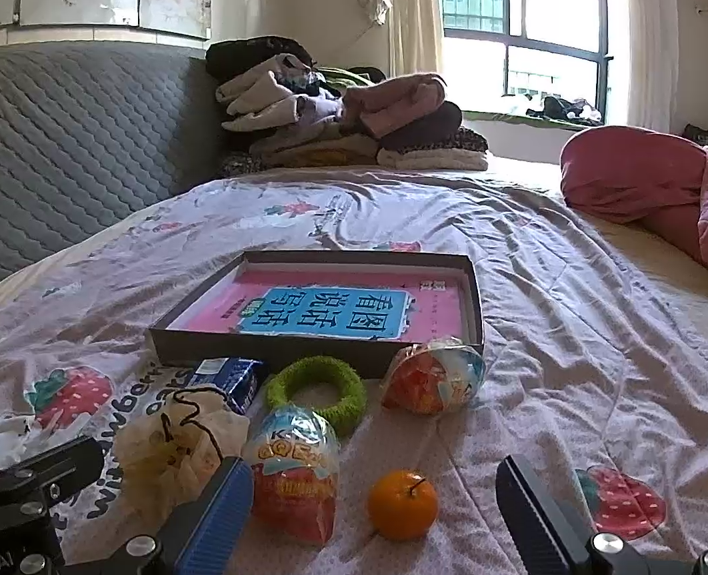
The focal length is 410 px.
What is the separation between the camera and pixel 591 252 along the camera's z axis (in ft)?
1.828

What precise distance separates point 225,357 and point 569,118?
3.240 meters

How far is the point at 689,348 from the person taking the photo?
318mm

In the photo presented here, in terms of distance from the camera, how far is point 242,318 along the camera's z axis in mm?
430

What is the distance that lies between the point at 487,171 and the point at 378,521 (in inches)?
52.90

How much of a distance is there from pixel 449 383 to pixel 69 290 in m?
0.578

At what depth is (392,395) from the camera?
0.883 feet

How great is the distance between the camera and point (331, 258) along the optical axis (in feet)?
1.758

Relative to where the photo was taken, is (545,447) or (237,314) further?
(237,314)

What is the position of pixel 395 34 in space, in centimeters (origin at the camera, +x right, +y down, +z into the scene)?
(24.7, -175.9, 241.8)

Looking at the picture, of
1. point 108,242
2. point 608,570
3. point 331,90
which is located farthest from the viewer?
point 331,90

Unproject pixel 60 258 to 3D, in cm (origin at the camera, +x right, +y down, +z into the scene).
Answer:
(-61.1, -8.8, 69.6)

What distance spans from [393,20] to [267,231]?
2.464 m

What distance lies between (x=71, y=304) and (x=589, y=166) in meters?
1.068

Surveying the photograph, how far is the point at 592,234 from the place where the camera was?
63.9 centimetres

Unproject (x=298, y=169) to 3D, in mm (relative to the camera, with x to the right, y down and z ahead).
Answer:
(-195, -416, 1387)

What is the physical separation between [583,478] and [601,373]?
0.413 feet

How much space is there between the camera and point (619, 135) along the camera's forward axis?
782 mm

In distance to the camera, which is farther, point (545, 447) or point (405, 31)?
point (405, 31)

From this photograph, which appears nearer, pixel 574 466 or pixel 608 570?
pixel 608 570

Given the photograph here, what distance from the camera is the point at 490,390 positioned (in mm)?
296

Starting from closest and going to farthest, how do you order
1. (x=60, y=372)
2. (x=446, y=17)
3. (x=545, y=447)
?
(x=545, y=447) → (x=60, y=372) → (x=446, y=17)

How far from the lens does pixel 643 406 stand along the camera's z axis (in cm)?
26.3
